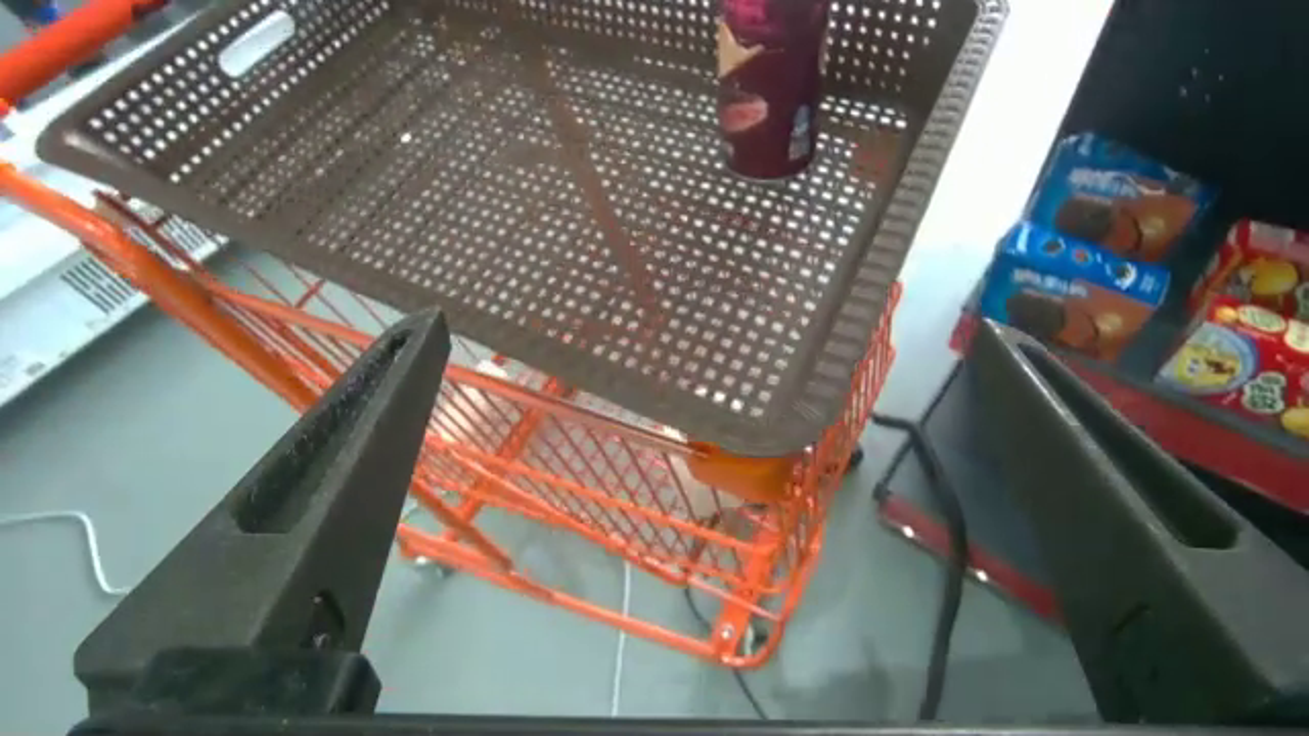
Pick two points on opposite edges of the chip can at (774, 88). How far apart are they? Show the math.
Real span ~ 6.0 cm
Endpoints: (720, 84), (820, 92)
Apparent span = sqrt((820 - 720)**2 + (92 - 84)**2) = 100 px
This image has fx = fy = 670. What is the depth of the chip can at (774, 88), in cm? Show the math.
Depth = focal length * real span / apparent span = 670 * 6.0 / 100 = 40.2 cm
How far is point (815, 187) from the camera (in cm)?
44.1
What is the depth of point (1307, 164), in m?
0.58
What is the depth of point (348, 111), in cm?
54.4
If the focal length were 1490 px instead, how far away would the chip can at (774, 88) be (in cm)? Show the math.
Depth = focal length * real span / apparent span = 1490 * 6.0 / 100 = 89.4 cm
